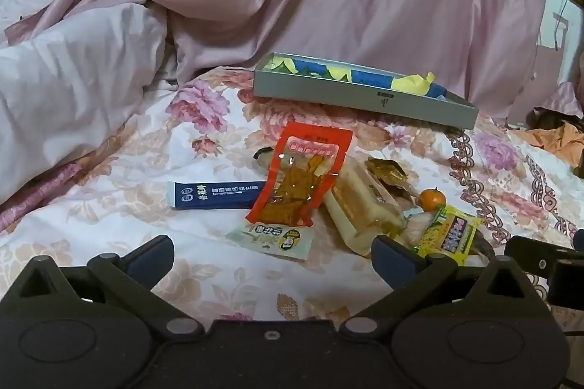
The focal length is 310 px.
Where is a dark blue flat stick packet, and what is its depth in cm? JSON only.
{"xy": [212, 195], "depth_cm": 31.0}
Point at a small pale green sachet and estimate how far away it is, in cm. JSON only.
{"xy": [273, 240], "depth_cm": 27.2}
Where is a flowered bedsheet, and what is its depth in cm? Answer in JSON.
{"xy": [114, 226], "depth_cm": 24.6}
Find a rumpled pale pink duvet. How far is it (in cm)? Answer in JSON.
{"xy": [36, 95], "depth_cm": 23.7}
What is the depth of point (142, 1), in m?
0.408
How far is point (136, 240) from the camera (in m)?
0.239
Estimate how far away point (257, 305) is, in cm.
20.6
